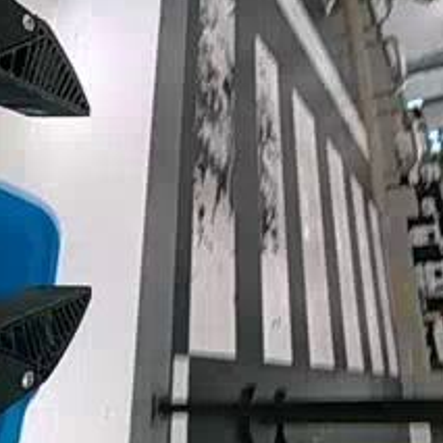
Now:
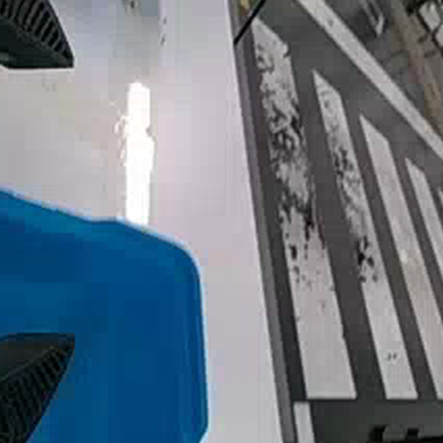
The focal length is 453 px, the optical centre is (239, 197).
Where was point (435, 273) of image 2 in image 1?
[332, 252]
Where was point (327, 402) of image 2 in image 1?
[207, 358]
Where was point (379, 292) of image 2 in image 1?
[276, 262]
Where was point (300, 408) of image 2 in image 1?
[180, 360]
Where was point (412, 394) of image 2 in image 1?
[288, 358]
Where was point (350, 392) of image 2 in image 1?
[231, 350]
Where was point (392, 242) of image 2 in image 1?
[298, 218]
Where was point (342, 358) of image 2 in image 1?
[229, 319]
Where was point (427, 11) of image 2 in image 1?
[377, 1]
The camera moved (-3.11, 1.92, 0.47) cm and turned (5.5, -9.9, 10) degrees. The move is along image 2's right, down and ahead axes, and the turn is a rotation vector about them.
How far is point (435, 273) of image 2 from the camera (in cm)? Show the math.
Match in image 1: (332, 252)
Lens distortion: small
Corrected for the turn = (332, 252) rotated by (-5.5, 9.9, -10) degrees = (432, 275)
Disparity in x = 432 − 435 = -3 px, too small to triangulate
Depth ≈ 369.4 cm
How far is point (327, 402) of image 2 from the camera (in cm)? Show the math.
Match in image 1: (207, 358)
Lens distortion: small
Corrected for the turn = (207, 358) rotated by (-5.5, 9.9, -10) degrees = (319, 407)
Disparity in x = 319 − 327 = -8 px, too small to triangulate
Depth ≈ 183.8 cm
